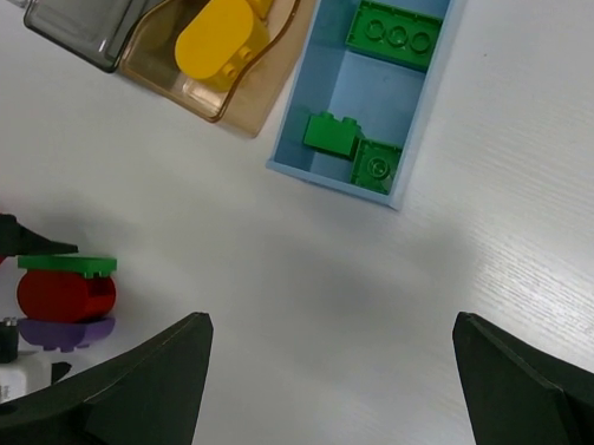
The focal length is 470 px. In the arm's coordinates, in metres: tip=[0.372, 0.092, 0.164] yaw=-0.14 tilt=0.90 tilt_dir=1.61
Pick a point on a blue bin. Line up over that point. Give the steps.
Blue bin: at (356, 85)
Where the gripper would land: (389, 292)
Gap right in the picture ~ -0.020 m
Gap up in the picture ~ 0.144 m
Picture right, in the arm's axes = (cos(yaw), sin(yaw)) = (cos(-0.14), sin(-0.14)) = (0.990, -0.140)
Picture up, in the arm's axes = (-sin(yaw), cos(yaw)) = (0.140, 0.990)
Move = gap right * picture right + gap up * picture up = -0.020 * (0.990, -0.140) + 0.144 * (0.140, 0.990) = (0.000, 0.145) m
New position = tip + move = (0.372, 0.092) + (0.000, 0.145) = (0.372, 0.237) m
Distance to move = sqrt(0.000**2 + 0.145**2) = 0.145 m
Lined up to begin with (within 0.02 m)? 0.145 >= 0.02, so no
